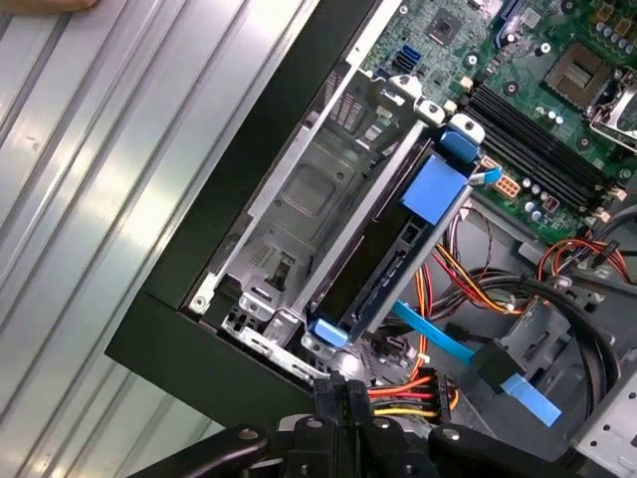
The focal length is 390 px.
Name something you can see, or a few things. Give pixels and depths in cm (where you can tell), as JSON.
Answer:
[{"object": "disk", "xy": [383, 279], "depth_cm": 19.3}, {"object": "blue ribbon cable", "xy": [448, 345]}]

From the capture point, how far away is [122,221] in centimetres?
34.4

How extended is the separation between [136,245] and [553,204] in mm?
356

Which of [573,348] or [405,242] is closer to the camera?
[405,242]

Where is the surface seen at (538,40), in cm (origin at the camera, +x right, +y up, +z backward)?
(17.6, 16.2, -31.0)

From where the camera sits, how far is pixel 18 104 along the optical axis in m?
0.33

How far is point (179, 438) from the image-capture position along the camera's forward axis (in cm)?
36.8

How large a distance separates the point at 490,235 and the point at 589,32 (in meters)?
0.18

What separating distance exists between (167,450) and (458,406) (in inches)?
10.59

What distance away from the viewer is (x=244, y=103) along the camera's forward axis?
0.33 m

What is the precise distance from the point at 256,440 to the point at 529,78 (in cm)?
33.7

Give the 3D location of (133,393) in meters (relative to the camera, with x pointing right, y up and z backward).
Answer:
(-0.172, -0.139, -0.363)

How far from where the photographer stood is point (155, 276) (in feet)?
0.56

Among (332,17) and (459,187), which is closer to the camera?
(332,17)

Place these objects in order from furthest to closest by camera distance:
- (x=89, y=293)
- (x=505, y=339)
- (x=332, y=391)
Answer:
(x=89, y=293) > (x=505, y=339) > (x=332, y=391)

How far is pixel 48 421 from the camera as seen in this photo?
365mm

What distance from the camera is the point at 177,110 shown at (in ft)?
1.09

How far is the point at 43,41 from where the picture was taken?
32.2 cm
